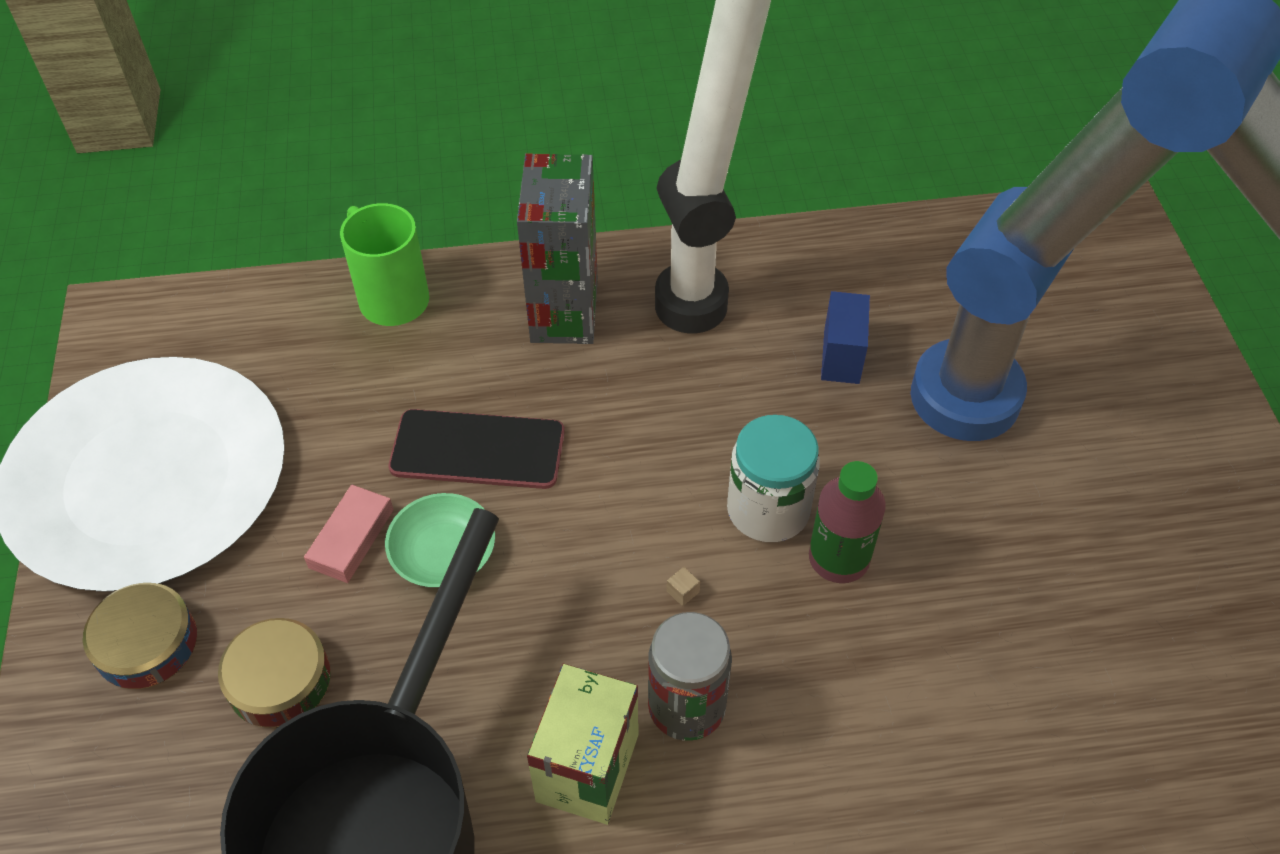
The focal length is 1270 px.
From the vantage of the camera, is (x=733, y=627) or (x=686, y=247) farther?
(x=686, y=247)

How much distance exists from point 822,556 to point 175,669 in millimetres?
550

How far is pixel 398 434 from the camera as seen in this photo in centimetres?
119.8

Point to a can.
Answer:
[274, 672]

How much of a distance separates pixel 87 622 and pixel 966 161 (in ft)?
5.848

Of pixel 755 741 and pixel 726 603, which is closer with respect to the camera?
pixel 755 741

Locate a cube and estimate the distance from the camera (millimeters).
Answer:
(683, 586), 1087 millimeters

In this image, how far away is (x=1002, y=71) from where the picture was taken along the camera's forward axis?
248.8 cm

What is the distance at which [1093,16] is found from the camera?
101.97 inches

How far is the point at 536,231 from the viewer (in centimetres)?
114.8

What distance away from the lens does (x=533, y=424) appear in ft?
3.951

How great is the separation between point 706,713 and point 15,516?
2.107 feet

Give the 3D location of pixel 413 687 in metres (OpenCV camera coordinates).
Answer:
(-0.169, 0.194, 0.950)

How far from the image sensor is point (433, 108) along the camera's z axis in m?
2.427

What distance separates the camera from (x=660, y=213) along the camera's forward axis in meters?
2.257

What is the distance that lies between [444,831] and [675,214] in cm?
56.6

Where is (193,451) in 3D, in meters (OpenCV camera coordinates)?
(-0.418, 0.023, 1.192)

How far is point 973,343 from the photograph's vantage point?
112.6cm

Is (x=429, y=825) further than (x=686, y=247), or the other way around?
(x=686, y=247)
